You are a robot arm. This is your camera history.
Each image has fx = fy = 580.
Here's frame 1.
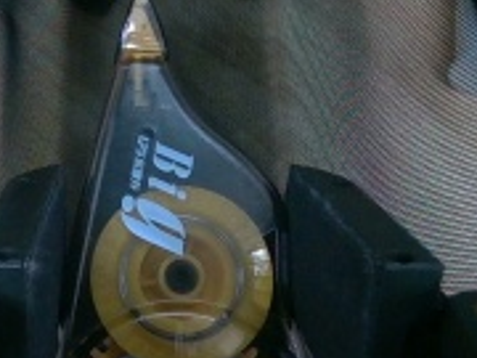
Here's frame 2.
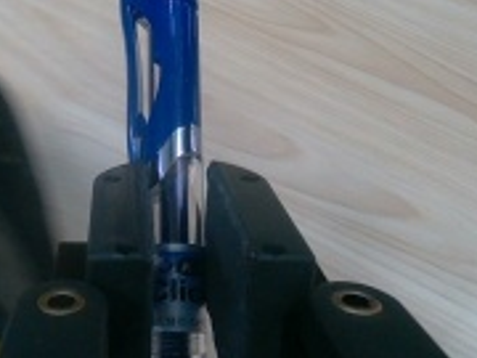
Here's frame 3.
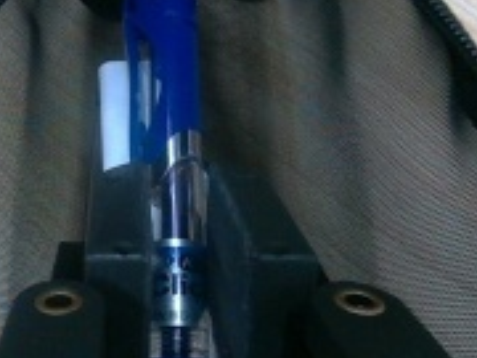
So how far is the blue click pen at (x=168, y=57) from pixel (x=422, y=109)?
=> They're about 8.2 cm apart.
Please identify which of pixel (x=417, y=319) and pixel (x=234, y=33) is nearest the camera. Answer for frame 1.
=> Pixel (x=417, y=319).
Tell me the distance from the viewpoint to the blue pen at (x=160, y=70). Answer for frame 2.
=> Depth: 11.8 cm.
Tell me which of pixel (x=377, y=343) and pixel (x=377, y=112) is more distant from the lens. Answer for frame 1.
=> Pixel (x=377, y=112), it's more distant.
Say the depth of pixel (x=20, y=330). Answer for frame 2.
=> Roughly 6.3 cm from the viewpoint.
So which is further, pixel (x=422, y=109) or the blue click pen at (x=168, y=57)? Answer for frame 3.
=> That would be pixel (x=422, y=109).
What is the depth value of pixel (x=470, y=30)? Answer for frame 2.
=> It's about 28.0 cm away.
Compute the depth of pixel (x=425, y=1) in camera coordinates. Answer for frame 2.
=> It's 28.6 cm away.
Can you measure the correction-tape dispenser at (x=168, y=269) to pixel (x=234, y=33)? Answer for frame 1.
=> Just about 8.5 cm.
